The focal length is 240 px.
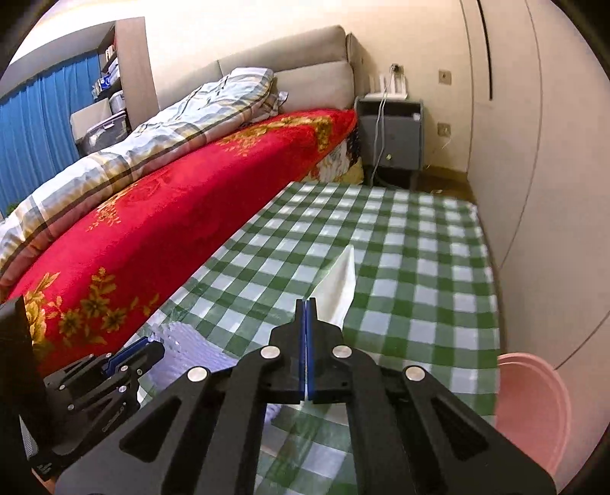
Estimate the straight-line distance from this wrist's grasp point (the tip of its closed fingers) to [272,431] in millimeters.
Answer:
155

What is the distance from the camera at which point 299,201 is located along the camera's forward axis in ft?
1.796

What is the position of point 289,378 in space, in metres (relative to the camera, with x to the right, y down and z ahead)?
(-0.005, 0.045, 0.073)

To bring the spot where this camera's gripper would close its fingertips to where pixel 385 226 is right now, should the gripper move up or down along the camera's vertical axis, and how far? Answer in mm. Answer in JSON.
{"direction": "up", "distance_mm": 81}

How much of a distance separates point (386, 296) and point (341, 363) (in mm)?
241

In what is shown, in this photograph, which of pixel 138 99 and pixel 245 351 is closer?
pixel 245 351

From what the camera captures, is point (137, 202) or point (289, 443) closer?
point (289, 443)

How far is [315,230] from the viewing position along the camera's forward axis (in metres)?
0.439

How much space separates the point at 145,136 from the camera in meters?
0.583

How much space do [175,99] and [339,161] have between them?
158.1 cm

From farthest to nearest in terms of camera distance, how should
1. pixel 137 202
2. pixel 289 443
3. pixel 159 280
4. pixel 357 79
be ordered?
1. pixel 357 79
2. pixel 137 202
3. pixel 159 280
4. pixel 289 443

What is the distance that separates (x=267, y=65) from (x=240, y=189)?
3.644ft

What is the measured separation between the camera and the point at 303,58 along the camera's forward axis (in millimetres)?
965

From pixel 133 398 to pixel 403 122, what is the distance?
1239 millimetres

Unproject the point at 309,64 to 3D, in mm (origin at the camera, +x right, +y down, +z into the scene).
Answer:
(28, -1028, 991)

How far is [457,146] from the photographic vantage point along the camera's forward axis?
1.118 metres

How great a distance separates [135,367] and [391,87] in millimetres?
1575

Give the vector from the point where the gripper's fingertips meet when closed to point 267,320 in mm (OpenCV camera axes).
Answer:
(-49, 55, 164)

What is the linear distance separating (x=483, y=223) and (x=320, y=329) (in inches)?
42.55

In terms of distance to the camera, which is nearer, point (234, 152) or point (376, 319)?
point (376, 319)

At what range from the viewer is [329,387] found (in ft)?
0.223

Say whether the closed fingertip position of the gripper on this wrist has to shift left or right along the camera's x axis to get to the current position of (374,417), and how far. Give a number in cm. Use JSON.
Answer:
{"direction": "right", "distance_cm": 1.8}

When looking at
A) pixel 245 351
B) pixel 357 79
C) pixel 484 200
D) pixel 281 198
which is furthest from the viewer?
pixel 357 79

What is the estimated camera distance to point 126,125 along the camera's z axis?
165.3cm

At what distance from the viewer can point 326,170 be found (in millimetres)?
824

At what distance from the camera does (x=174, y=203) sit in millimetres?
370

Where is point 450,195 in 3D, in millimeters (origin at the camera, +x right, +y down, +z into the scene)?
(835, -316, 1121)
